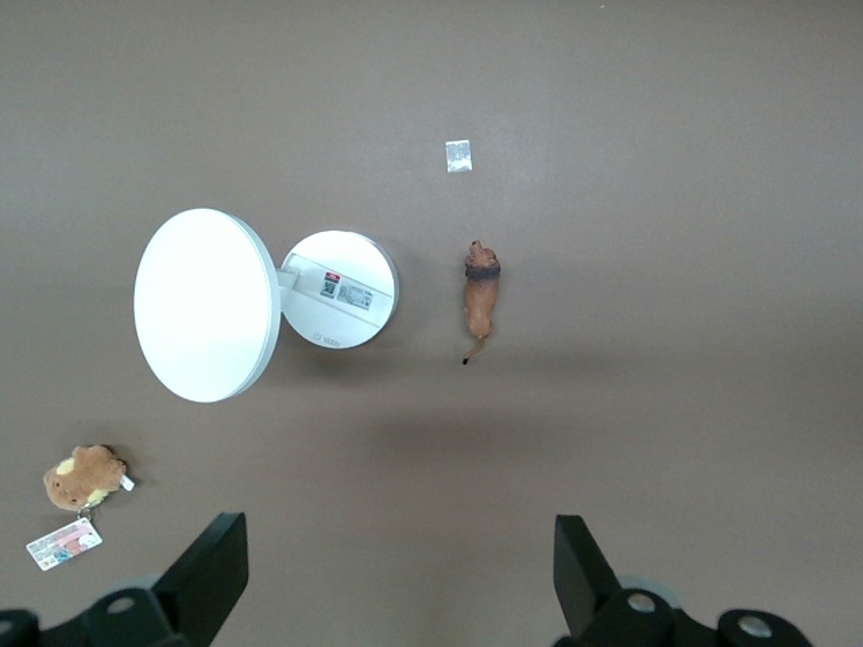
Could a parallel gripper set to 15 cm close around the small brown plush located at (91,475)? Return a boolean. True
Is the small brown plush located at (91,475) or is the white round-based stand located at (211,290) the farther one from the camera? Tell me briefly. The small brown plush.
Any idea how far the tag card located at (76,538) is from the small brown plush located at (91,475) in centimeters? Tell me briefly. About 10.2 cm.
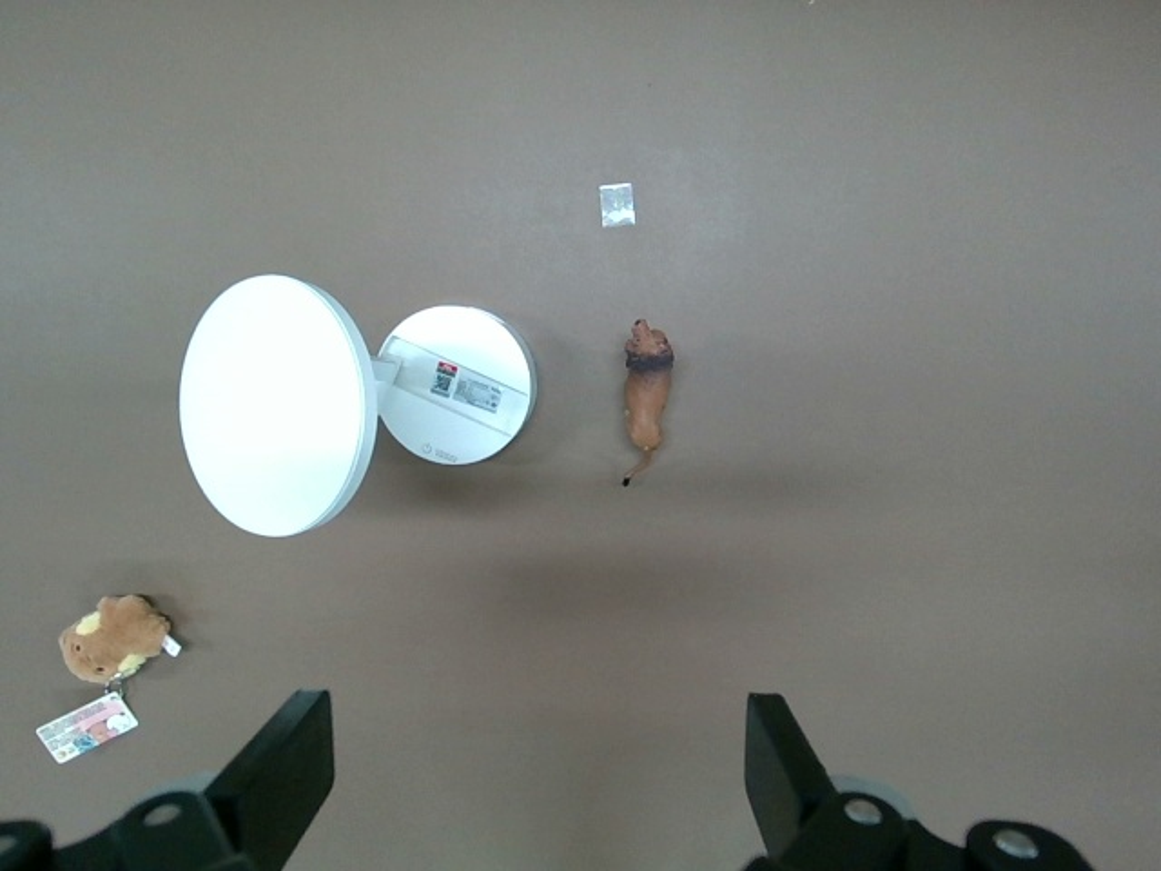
Is the tag card located at (95,724) or is the white round-based stand located at (283,398) the farther one from the camera? Tell me briefly. The tag card.
Any idea how far the tag card located at (95,724) is from the white round-based stand located at (283,398) in centimeters? Tell me briefly. About 49.9 cm.
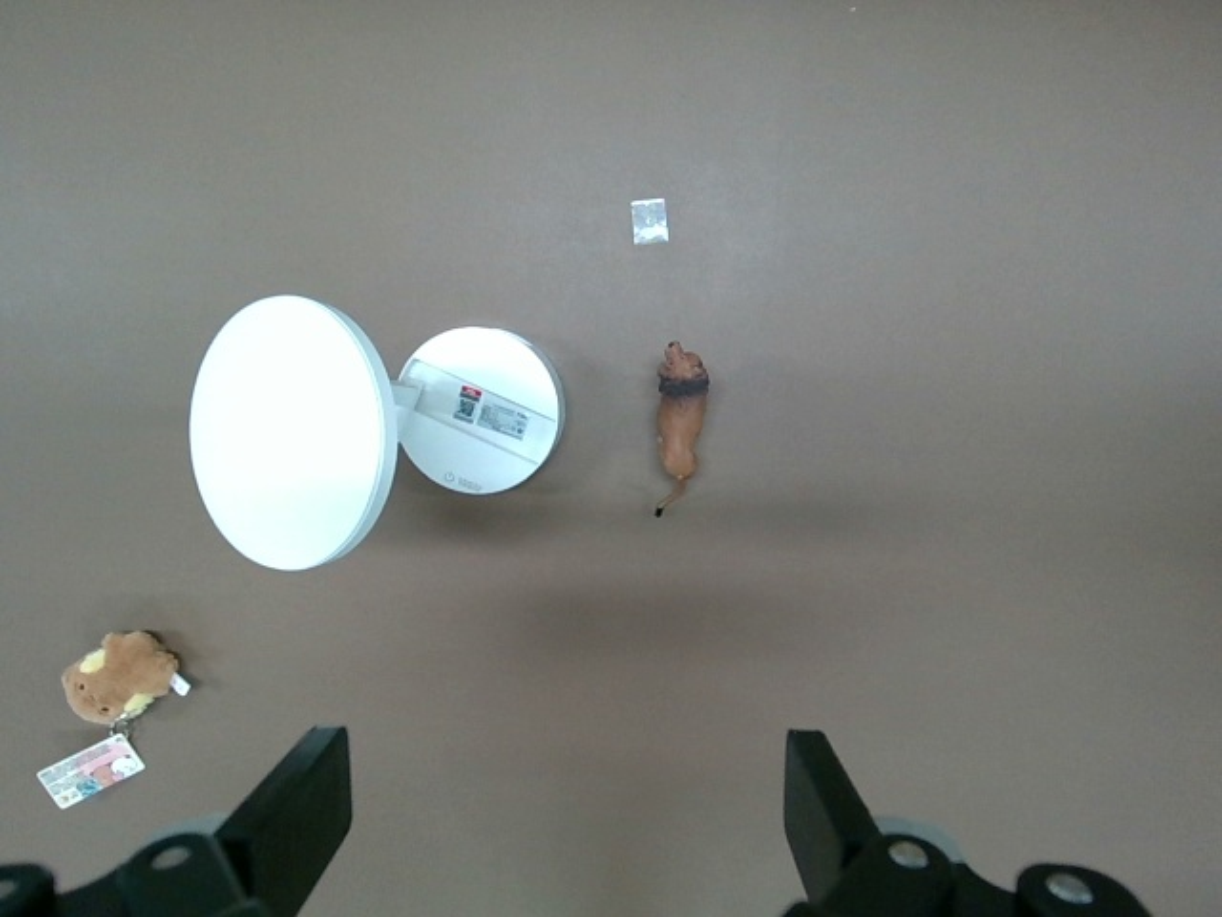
Is the tag card located at (107,763) or is the white round-based stand located at (298,411) the farther one from the camera? Tell me briefly. The tag card.
Any idea how far the tag card located at (107,763) is from the white round-based stand located at (298,411) in centimeters? Tell me briefly. About 49.4 cm.
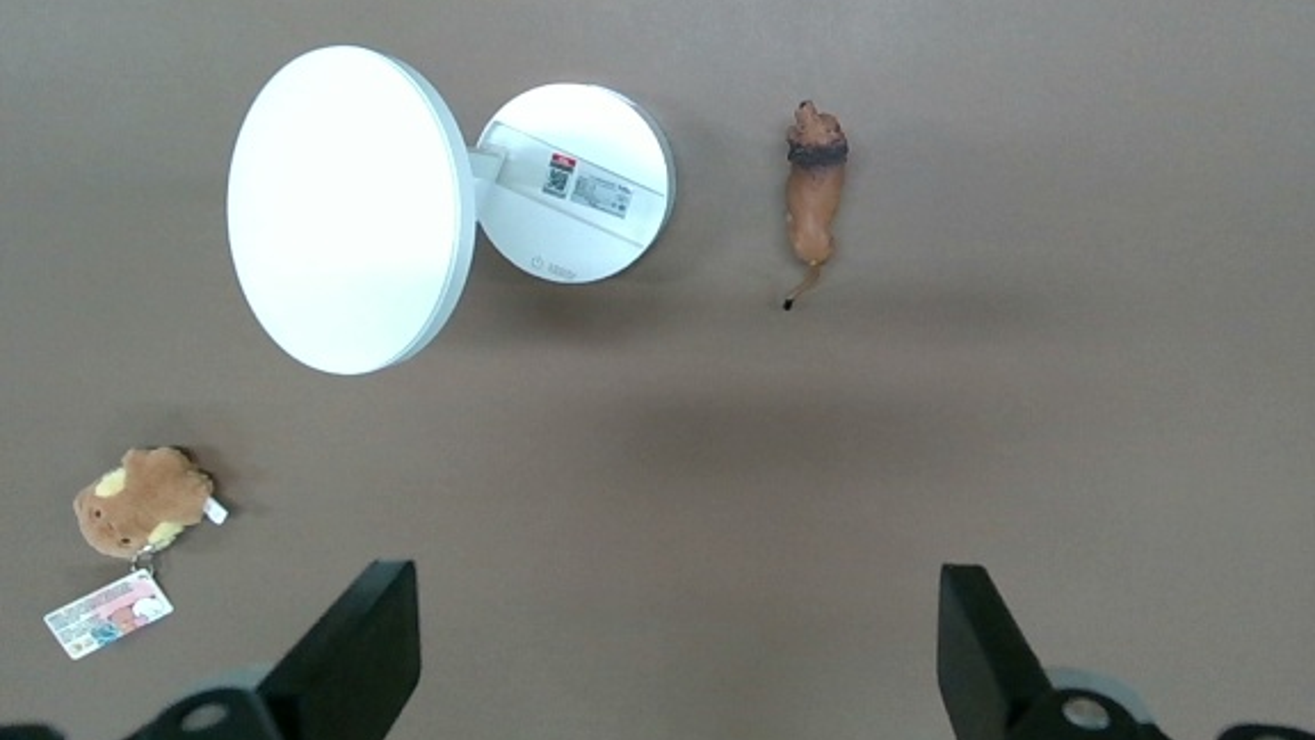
Is the white round-based stand located at (361,195) or is the small brown plush located at (154,496) the farther one from the camera? Tell me briefly. The small brown plush.
Any idea how far the tag card located at (124,606) is from the small brown plush located at (154,496) in centimeters? Tell me briefly. About 10.5 cm.
